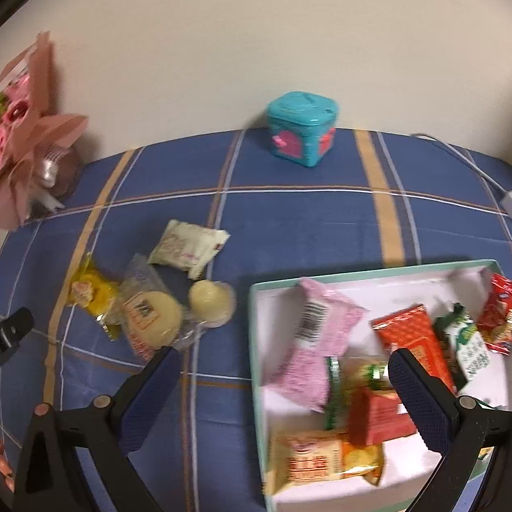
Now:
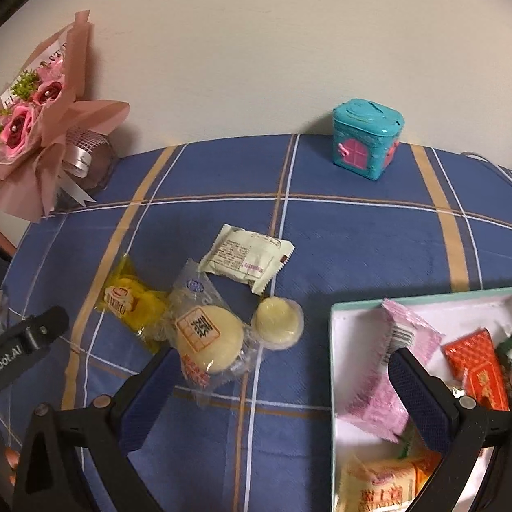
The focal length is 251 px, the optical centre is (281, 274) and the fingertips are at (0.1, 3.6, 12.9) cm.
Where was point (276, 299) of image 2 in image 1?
[206, 282]
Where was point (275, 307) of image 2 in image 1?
[204, 289]
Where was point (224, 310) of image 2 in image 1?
[164, 294]
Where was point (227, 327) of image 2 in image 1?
[166, 308]
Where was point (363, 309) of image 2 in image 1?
[284, 287]
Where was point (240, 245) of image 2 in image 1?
[180, 237]
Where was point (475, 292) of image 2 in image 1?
[409, 267]
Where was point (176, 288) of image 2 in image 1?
[126, 278]
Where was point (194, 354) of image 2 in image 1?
[139, 332]
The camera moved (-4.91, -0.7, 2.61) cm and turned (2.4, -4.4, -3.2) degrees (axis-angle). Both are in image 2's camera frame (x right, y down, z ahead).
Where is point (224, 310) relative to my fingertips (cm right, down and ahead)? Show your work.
Same point in image 1: (164, 294)
Lens distortion: too large to triangulate
Estimated depth ≈ 20.1 cm
Right of the camera ≈ -4.7 cm
Down from the camera ≈ 3.0 cm
From the fingertips = (right, down, depth) - fingertips = (-4.7, 3.0, 20.1) - (0.1, 3.6, 12.9) = (-4.8, -0.6, 7.2) cm
Would the fingertips close on that exact spot? no
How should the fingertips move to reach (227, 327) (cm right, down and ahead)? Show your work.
Same point in image 1: (166, 308)
Lens distortion: too large to triangulate
Estimated depth ≈ 19.1 cm
Right of the camera ≈ -4.3 cm
Down from the camera ≈ 4.2 cm
From the fingertips = (right, down, depth) - fingertips = (-4.3, 4.2, 19.1) - (0.1, 3.6, 12.9) = (-4.4, 0.6, 6.2) cm
Would the fingertips close on that exact spot? no
